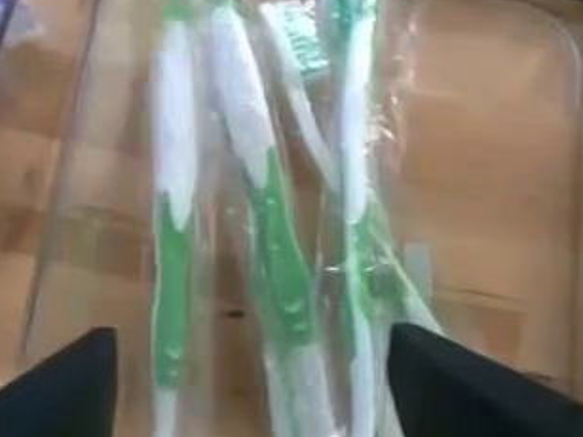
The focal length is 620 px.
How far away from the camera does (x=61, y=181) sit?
20.8 centimetres

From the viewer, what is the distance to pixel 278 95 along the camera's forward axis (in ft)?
0.641

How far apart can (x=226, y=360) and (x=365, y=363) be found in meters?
0.046

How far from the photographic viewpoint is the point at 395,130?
8.71 inches

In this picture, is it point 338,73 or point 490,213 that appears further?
point 490,213

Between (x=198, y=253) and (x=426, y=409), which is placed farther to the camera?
(x=198, y=253)

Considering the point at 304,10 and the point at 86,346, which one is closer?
the point at 86,346

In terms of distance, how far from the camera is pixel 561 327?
0.211 m

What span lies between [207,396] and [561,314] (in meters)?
0.118

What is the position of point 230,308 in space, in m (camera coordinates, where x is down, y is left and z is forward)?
(0.030, 0.021, 0.202)

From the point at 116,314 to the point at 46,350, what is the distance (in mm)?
26

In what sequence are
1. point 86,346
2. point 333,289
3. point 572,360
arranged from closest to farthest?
1. point 86,346
2. point 333,289
3. point 572,360

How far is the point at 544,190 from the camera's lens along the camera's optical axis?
0.729 feet

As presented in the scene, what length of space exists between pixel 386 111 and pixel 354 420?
106mm

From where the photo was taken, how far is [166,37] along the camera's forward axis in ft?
0.641

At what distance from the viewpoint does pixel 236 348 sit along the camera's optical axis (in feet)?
0.655

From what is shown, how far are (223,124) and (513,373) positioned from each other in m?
0.128

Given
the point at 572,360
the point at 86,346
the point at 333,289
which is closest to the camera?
the point at 86,346

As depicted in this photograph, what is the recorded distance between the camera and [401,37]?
229mm

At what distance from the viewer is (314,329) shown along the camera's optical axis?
0.186 metres

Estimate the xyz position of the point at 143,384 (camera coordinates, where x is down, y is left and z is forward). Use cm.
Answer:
(5.4, 4.9, 19.5)

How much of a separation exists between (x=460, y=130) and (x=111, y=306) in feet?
0.442

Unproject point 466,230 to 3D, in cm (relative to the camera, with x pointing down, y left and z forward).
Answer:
(0.4, -5.8, 21.7)
